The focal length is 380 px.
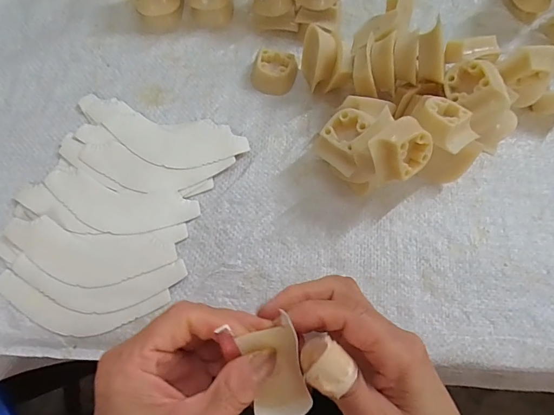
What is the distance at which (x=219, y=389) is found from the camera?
0.18 metres

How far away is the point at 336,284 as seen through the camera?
8.54 inches

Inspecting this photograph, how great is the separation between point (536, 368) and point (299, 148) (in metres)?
0.24

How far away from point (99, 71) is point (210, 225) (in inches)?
6.85

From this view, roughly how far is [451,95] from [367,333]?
7.80 inches

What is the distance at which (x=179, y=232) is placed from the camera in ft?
0.95

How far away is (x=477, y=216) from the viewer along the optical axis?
310 mm

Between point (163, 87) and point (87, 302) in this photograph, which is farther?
point (163, 87)

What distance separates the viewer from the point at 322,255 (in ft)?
0.95

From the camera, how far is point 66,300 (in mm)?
264

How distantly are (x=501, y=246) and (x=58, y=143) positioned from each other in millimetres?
360

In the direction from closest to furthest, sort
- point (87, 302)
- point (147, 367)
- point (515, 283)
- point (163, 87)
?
point (147, 367), point (87, 302), point (515, 283), point (163, 87)

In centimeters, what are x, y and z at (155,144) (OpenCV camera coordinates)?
(-9.7, -5.1, 30.9)

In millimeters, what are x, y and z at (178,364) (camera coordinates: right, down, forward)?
(-52, 83, 204)

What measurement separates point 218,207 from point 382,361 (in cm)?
16.8

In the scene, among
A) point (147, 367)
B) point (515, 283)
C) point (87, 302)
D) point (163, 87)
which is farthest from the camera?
point (163, 87)

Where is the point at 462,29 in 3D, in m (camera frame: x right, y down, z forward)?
(0.180, -0.172, 0.373)

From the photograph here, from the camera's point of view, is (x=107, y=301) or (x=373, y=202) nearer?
(x=107, y=301)

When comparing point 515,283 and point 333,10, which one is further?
point 333,10

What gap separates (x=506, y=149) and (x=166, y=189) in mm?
287

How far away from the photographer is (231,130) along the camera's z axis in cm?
32.1

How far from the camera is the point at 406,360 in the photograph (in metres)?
0.18

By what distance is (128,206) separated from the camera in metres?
0.29
